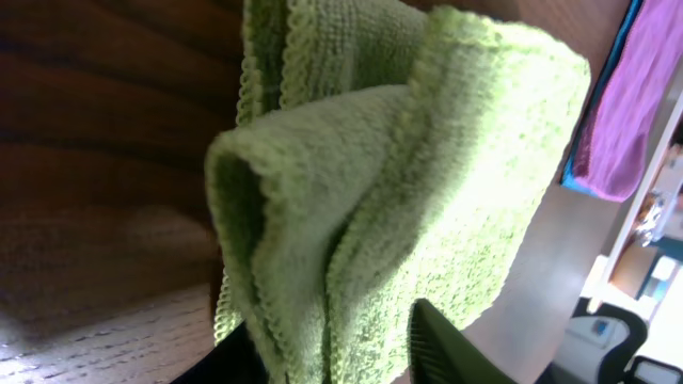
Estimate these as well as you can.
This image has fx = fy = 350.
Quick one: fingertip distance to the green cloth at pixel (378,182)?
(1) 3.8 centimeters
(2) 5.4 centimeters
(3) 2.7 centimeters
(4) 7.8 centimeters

(1)

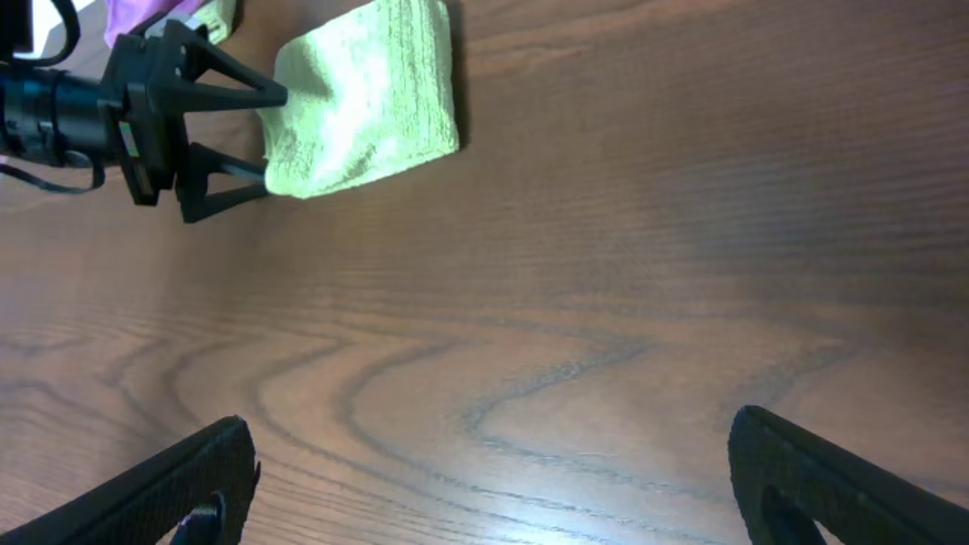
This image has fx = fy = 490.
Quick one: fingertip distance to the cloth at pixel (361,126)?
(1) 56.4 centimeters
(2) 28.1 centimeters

(2)

